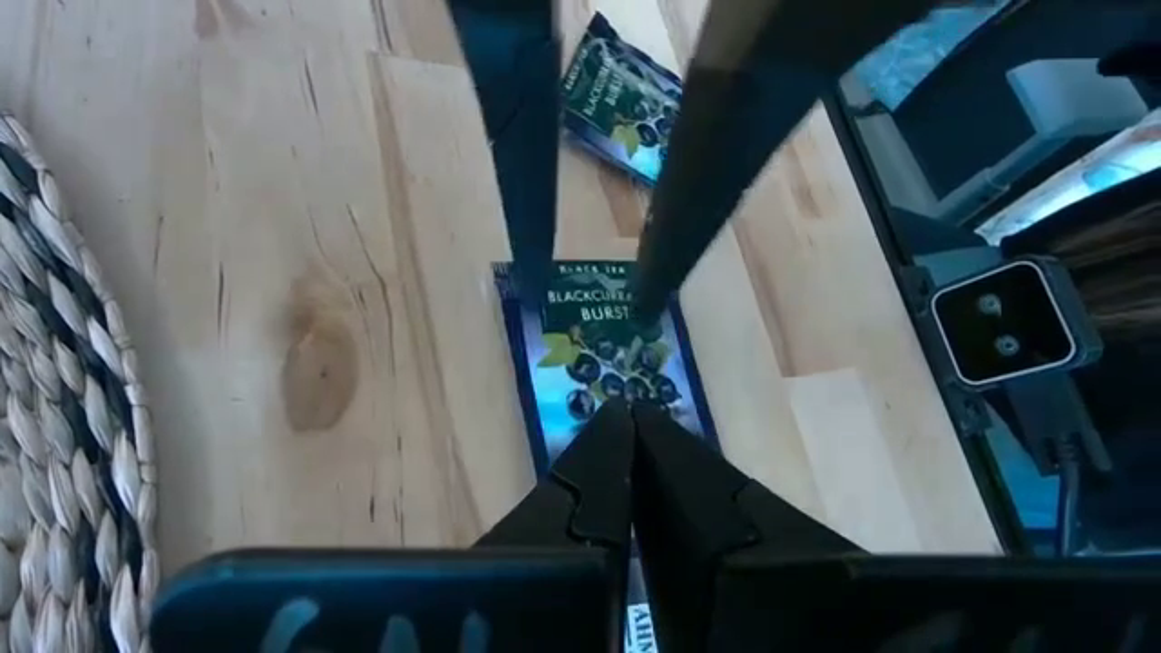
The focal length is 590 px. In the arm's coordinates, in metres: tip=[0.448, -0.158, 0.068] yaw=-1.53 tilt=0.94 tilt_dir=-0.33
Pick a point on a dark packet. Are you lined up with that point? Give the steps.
Dark packet: pixel (590, 360)
Where the gripper would land if lowered straight down: (529, 495)
Gap right in the picture ~ 0.016 m
Gap up in the picture ~ 0.040 m
Picture right, in the arm's axes = (cos(yaw), sin(yaw)) = (cos(-1.53), sin(-1.53)) = (0.041, -0.999)
Picture up, in the arm's axes = (-sin(yaw), cos(yaw)) = (0.999, 0.041)
Move = gap right * picture right + gap up * picture up = 0.016 * (0.041, -0.999) + 0.040 * (0.999, 0.041) = (0.041, -0.014) m
Target = tip + move = (0.448, -0.158) + (0.041, -0.014) = (0.489, -0.172) m
Length of the move = sqrt(0.041**2 + (-0.014)**2) = 0.043 m
Lined up (within 0.02 m)? 0.043 >= 0.02, so no
